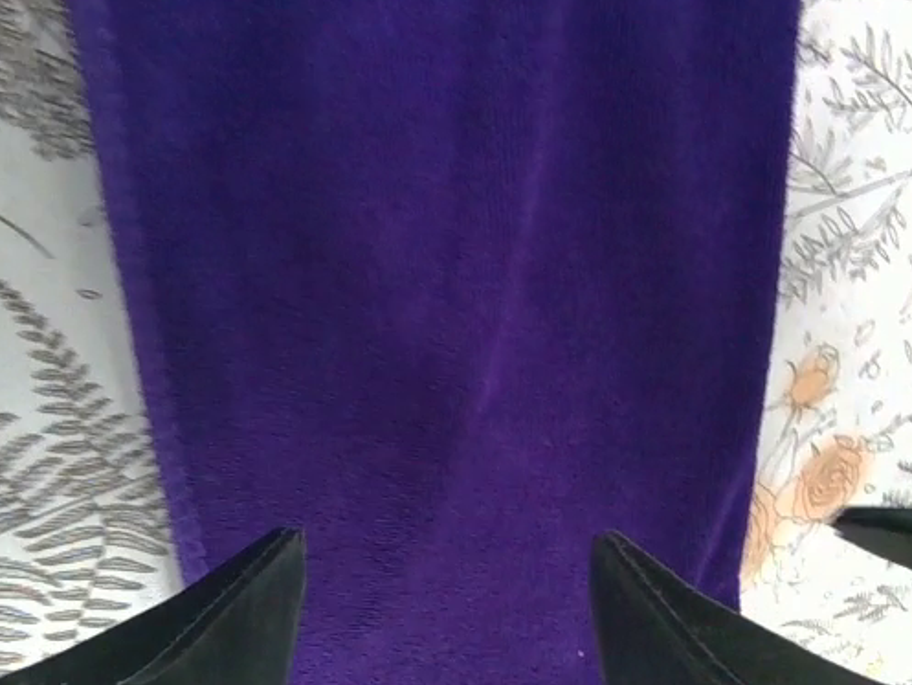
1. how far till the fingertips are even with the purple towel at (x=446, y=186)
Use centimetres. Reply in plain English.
That'd be 6.5 centimetres.
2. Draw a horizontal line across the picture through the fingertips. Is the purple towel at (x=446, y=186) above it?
Yes.
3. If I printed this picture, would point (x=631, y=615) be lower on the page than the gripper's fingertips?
Yes.
